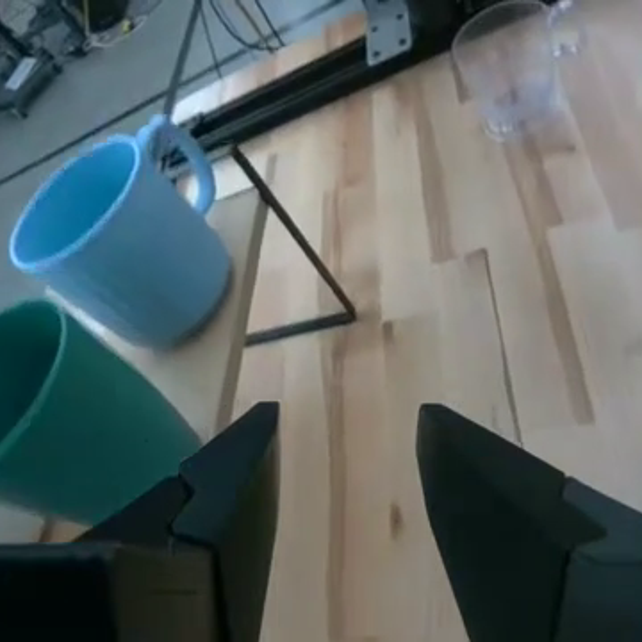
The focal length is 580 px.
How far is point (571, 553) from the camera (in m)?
0.057
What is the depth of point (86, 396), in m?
0.206
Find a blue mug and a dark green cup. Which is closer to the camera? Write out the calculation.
Blue mug: at (111, 239), depth ≈ 26.8 cm
Dark green cup: at (52, 436), depth ≈ 19.6 cm
Compare the depths: 19.6 < 26.8
Closer: dark green cup
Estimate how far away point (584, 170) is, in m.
0.437
